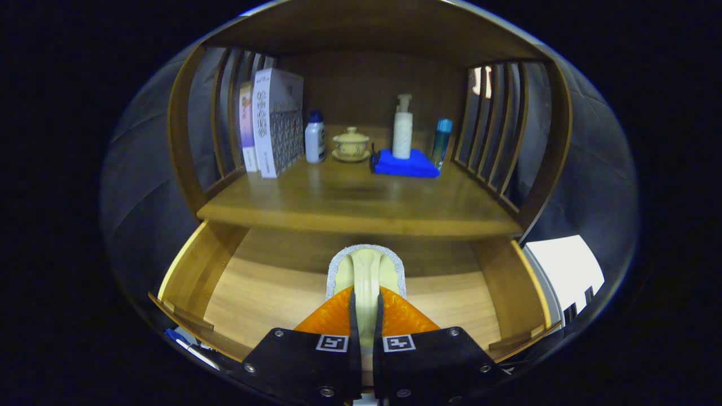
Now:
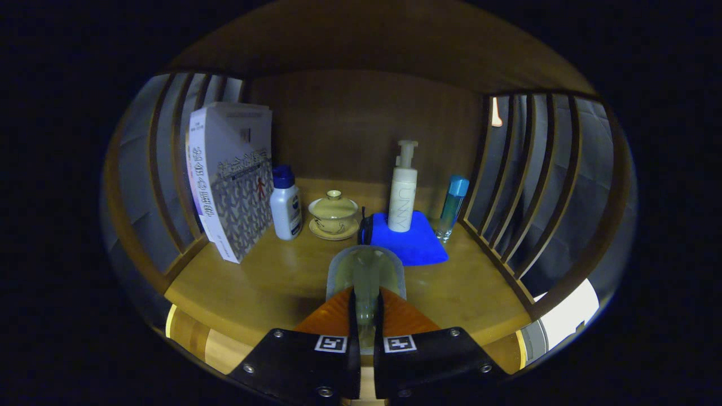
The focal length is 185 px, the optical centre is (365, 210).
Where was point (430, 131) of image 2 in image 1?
[422, 91]
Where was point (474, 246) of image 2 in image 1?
[464, 174]
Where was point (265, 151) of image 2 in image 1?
[299, 103]
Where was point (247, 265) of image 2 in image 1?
[281, 181]
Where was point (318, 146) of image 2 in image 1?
[338, 102]
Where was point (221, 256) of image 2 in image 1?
[261, 175]
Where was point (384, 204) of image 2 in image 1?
[389, 141]
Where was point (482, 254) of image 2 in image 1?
[470, 179]
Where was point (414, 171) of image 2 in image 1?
[410, 114]
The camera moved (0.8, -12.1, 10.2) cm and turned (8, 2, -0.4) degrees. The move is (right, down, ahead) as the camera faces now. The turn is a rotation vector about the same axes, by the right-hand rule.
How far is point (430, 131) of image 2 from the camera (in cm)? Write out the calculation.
In image 1: (422, 91)
Lens distortion: too large to triangulate
Depth ≈ 32.2 cm
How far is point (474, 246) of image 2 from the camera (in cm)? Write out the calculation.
In image 1: (464, 174)
Lens distortion: too large to triangulate
Depth ≈ 31.5 cm
